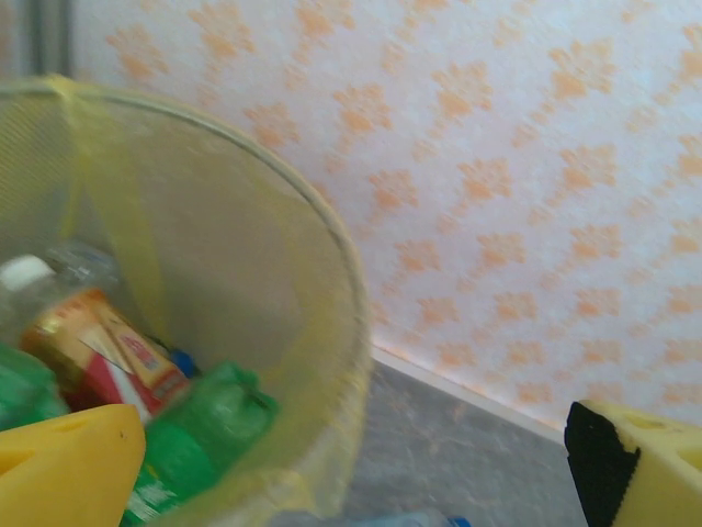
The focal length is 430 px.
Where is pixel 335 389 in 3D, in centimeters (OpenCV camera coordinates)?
(-0.5, 6.3, 21.7)

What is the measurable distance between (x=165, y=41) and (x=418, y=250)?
0.339 m

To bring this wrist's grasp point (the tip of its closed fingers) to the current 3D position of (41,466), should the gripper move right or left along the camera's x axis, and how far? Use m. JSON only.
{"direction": "left", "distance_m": 0.049}

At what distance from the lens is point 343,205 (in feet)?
1.606

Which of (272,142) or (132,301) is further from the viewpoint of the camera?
(272,142)

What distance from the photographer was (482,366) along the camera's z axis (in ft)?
2.065

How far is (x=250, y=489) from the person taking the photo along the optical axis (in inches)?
6.61

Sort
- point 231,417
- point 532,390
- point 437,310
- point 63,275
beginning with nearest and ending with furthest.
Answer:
point 231,417
point 63,275
point 437,310
point 532,390

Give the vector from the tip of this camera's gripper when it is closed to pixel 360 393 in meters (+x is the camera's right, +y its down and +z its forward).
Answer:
(0.006, 0.030, 0.124)

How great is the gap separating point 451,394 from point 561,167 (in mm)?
369

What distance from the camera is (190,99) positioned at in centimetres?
43.6

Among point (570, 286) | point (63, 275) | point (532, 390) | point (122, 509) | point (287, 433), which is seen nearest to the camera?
point (122, 509)

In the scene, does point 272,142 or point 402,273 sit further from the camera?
point 402,273

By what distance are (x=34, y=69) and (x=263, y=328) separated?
0.336 m

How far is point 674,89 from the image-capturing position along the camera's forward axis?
0.351 meters

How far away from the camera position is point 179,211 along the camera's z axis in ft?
1.092

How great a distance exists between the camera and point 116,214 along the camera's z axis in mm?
318

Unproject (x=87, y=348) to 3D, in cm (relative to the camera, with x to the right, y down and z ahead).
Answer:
(-15.6, 5.1, 25.8)

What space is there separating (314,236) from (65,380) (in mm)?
174

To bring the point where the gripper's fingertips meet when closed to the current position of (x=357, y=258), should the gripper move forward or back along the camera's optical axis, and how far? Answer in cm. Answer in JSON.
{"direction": "forward", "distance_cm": 18.0}

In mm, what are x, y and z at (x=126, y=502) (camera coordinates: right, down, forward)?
(-47, 51, 91)

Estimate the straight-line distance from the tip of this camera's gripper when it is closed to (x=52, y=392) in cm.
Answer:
20.1

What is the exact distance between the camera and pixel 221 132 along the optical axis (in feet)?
0.975

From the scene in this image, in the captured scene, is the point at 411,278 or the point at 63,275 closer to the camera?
the point at 63,275

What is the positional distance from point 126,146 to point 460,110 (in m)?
0.281

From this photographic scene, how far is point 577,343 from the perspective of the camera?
1.852 feet

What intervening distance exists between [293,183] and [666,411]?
2.145 ft
